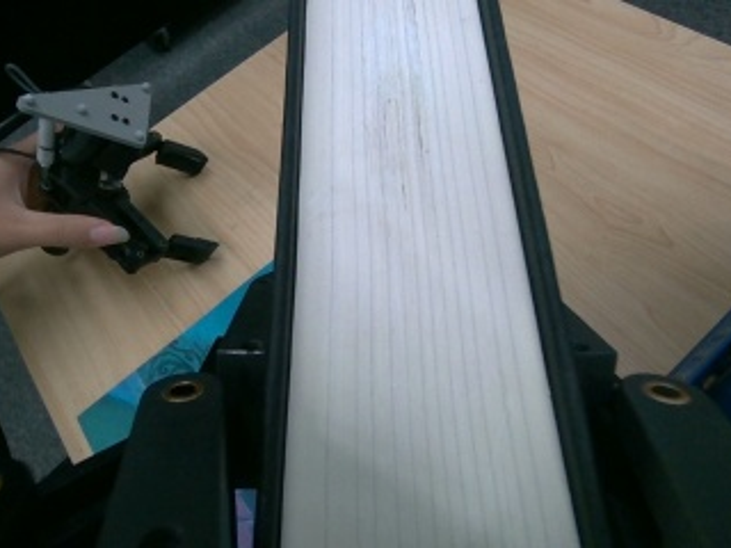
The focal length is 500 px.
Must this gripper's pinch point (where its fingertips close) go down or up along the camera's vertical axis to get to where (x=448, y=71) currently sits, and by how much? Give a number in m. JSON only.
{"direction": "up", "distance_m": 0.043}

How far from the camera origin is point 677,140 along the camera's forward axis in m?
0.381

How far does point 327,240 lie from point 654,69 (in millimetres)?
448

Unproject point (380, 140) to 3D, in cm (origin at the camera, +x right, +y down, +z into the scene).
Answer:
(0.2, -2.3, 8.5)

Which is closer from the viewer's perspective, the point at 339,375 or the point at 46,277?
the point at 339,375

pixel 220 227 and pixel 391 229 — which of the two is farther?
pixel 220 227

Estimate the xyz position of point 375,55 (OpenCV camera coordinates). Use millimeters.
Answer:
(2, -40, 92)

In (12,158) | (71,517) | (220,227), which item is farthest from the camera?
(220,227)

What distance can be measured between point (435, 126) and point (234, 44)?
1592mm

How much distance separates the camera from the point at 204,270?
1.303 ft

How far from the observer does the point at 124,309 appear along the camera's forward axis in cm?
39.3

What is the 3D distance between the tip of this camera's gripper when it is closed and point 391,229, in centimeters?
3.6

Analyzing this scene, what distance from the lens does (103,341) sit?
382 mm

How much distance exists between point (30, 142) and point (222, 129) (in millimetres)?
173

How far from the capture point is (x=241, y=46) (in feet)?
4.807

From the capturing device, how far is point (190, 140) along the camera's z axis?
0.468 metres

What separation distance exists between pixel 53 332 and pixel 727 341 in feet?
1.473

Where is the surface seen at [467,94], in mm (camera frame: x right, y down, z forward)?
(18, -32, 89)

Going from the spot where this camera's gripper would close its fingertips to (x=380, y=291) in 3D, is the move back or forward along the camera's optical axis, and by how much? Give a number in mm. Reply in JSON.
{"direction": "back", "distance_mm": 38}

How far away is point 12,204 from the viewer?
314 mm

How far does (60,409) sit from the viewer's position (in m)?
0.361

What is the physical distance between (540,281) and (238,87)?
0.482 m

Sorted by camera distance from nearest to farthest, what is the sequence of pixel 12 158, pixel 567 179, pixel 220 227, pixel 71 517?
pixel 71 517 → pixel 12 158 → pixel 567 179 → pixel 220 227

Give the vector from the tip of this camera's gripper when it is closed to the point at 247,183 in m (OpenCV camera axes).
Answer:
(-0.108, -0.086, 0.319)

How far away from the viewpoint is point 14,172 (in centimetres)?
32.0

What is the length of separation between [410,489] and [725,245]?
366mm
